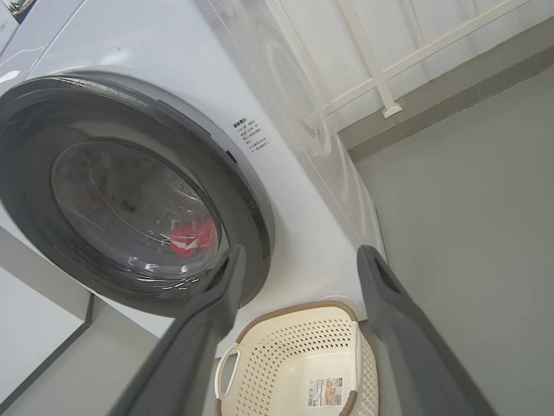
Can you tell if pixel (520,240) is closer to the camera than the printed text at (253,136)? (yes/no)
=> No.
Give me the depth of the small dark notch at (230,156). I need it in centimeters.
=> Roughly 37.7 centimeters.
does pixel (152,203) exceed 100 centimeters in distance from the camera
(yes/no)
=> No.
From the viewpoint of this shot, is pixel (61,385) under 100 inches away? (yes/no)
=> Yes.
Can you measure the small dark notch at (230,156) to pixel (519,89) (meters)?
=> Roughly 1.087 meters.
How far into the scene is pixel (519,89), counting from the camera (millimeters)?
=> Roughly 897 millimeters.
